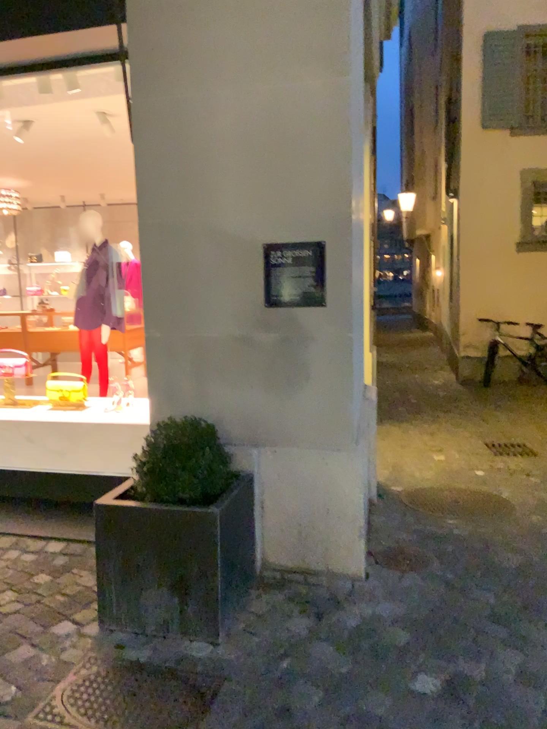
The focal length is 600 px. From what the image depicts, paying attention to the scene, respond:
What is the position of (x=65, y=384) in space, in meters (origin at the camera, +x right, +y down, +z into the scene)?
(-1.43, 0.19, 4.18)

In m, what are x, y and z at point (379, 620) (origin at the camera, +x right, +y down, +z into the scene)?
(0.42, 1.03, 2.36)

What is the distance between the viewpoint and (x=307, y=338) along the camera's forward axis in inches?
105

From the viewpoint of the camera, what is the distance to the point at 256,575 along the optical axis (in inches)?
106

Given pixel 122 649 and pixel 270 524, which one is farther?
pixel 270 524

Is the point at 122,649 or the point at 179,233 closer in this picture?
the point at 122,649

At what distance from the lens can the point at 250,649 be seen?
2.17 metres

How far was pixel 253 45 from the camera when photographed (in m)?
2.54

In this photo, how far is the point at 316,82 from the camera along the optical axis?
8.20 ft

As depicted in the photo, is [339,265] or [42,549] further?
[42,549]

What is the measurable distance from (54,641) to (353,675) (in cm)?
110

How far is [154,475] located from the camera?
94.3 inches

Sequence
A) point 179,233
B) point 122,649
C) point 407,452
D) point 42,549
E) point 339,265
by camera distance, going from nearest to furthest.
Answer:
point 122,649
point 339,265
point 179,233
point 42,549
point 407,452

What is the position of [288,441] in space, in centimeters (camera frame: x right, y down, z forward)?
(7, 39, 275)

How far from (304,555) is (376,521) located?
742 mm

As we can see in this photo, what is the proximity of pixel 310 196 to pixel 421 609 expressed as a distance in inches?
69.4

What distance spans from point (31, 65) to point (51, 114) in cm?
118

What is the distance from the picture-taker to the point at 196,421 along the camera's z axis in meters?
2.61

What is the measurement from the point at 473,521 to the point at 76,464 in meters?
2.41

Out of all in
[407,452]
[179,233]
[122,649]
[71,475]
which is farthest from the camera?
[407,452]

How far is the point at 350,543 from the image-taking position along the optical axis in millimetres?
2730

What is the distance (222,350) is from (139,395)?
1.53 m

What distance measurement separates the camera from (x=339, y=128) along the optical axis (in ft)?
8.23
